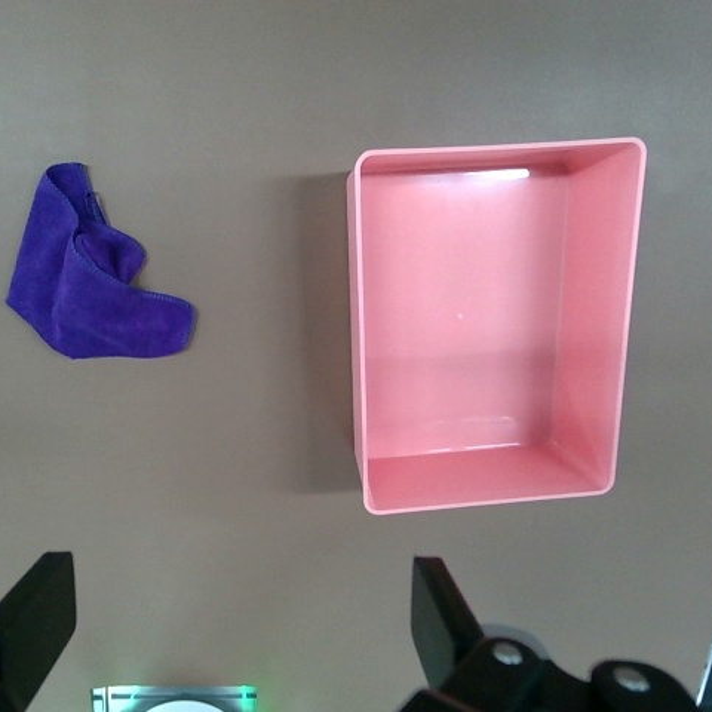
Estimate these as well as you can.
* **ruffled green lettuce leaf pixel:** no ruffled green lettuce leaf in view
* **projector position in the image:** projector not found
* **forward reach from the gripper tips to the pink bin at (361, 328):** 13.2 in
